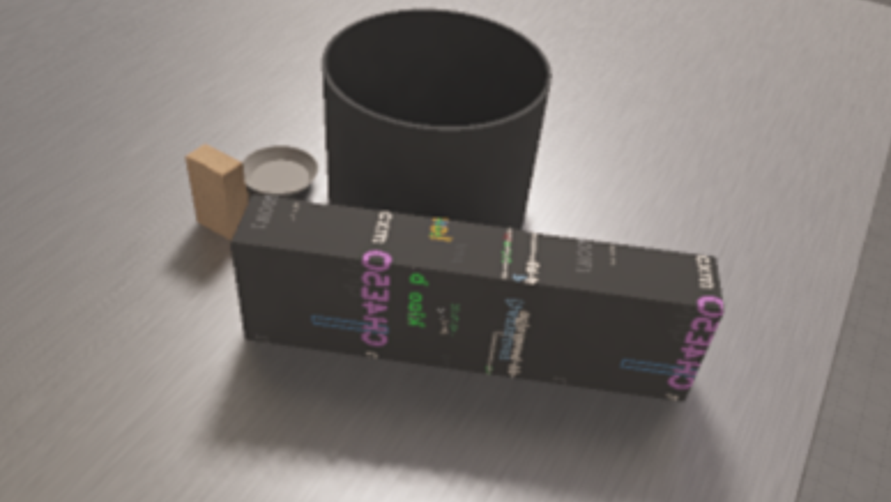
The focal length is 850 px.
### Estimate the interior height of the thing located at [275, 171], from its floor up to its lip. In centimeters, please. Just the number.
0.8

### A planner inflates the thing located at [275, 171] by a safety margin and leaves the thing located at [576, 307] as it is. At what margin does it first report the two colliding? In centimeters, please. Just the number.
7.7

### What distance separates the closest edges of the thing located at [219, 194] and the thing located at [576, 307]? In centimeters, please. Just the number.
4.7

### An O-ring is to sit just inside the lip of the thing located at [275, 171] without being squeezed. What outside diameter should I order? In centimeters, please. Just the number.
5.0

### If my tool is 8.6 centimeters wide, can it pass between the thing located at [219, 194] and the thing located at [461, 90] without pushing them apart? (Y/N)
N

